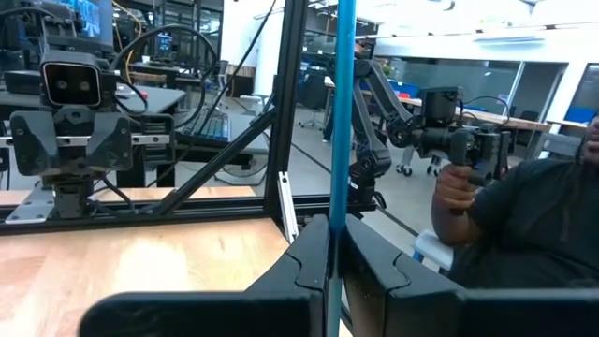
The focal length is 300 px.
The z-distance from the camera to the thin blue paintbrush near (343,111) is 80 mm.
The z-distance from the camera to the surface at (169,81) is 3210 mm.
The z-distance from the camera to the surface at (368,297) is 70 mm.
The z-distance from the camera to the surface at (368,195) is 765 mm.
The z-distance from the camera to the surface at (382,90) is 704 mm.
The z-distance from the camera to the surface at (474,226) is 713 mm.
